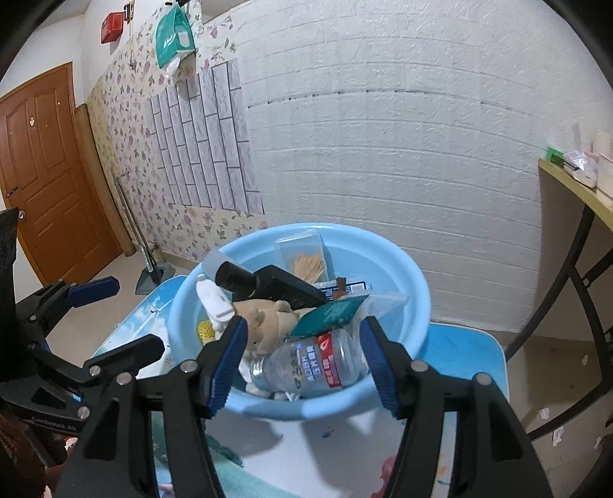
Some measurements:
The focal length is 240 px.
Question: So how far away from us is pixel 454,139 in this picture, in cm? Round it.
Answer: 44 cm

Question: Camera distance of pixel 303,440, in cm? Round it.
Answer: 17 cm

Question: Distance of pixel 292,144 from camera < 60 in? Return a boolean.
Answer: true

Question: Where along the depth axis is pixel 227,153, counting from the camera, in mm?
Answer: 768 mm

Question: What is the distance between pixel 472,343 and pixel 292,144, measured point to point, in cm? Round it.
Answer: 67 cm

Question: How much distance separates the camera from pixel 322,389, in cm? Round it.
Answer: 14 cm

